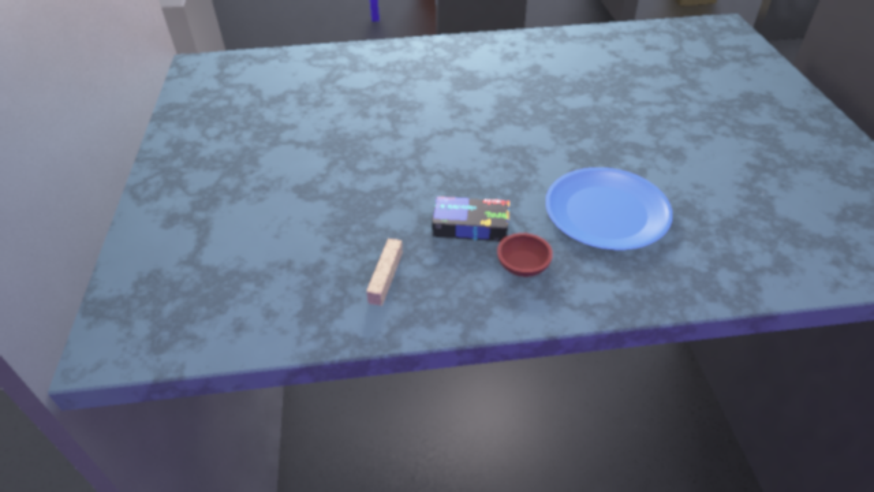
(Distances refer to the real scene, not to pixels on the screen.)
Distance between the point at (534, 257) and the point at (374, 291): 16.8cm
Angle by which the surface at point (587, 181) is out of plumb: 70°
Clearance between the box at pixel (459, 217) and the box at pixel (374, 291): 3.7cm
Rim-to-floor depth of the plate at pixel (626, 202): 0.8cm
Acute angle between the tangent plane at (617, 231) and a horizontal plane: 1°
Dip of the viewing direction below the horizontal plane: 45°
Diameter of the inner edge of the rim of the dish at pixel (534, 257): 4.8cm
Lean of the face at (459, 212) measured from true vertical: 90°
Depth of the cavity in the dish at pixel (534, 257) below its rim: 1.5cm
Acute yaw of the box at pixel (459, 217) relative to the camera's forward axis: 82°
